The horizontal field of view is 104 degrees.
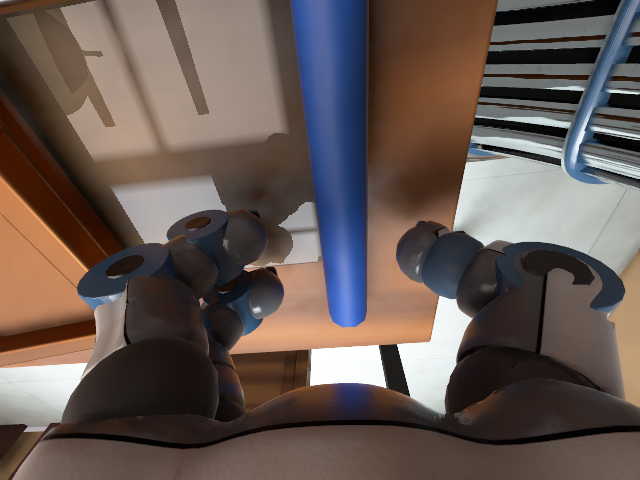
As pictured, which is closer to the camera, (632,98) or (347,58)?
(347,58)

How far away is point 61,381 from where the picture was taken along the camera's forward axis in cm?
184.6

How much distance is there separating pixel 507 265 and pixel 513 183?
3.602ft

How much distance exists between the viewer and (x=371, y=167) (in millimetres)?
109

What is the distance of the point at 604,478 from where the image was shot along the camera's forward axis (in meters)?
0.028

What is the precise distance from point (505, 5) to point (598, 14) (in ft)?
0.519

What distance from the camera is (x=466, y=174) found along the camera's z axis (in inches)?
35.78

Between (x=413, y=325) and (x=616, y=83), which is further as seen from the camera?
(x=616, y=83)

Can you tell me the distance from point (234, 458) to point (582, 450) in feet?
0.137

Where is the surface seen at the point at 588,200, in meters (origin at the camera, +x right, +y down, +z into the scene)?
(1.019, -0.150, 0.959)

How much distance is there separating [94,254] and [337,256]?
0.362 ft

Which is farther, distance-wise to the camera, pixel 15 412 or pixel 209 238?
pixel 15 412

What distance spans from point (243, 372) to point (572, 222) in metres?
1.320

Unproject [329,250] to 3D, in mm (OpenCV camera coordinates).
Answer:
(4, 5, 111)

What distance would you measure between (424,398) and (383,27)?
235.3 centimetres

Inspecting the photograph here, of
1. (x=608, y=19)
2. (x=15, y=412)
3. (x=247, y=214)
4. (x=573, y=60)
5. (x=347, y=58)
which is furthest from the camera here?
(x=15, y=412)

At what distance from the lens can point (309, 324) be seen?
0.171 meters

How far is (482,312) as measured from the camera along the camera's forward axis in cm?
6.6

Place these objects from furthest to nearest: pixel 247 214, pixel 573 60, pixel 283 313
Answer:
1. pixel 573 60
2. pixel 283 313
3. pixel 247 214

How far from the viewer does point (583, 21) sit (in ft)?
1.104

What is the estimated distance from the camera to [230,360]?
3.44 inches

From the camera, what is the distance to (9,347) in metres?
0.136

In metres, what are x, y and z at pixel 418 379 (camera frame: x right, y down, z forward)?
(0.681, 0.965, 1.749)
